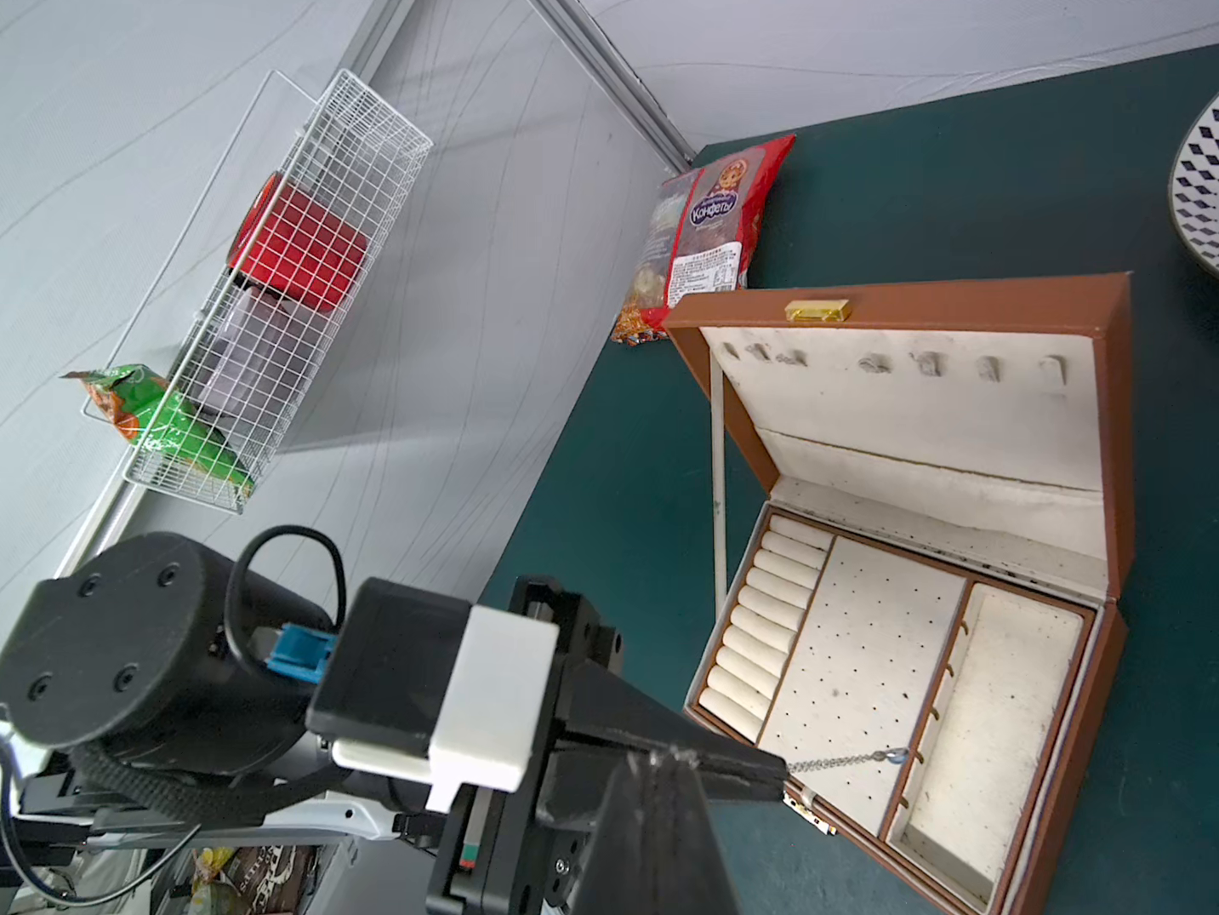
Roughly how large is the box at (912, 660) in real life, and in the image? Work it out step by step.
Physical size ~ 28.7 cm
Opposite edges: (896, 285), (923, 894)
Apparent size = sqrt((923 - 896)**2 + (894 - 285)**2) = 610 px
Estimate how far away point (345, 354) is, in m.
0.680
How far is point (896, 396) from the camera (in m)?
0.302
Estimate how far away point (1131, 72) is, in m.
0.467
